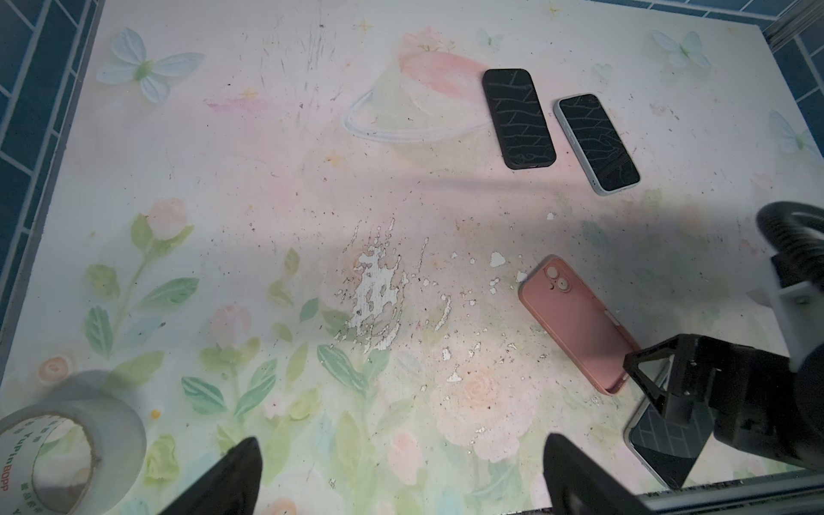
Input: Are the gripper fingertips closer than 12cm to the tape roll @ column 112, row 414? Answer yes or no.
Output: no
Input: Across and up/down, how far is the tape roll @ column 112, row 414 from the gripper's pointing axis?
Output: 23.9cm left; 11.2cm down
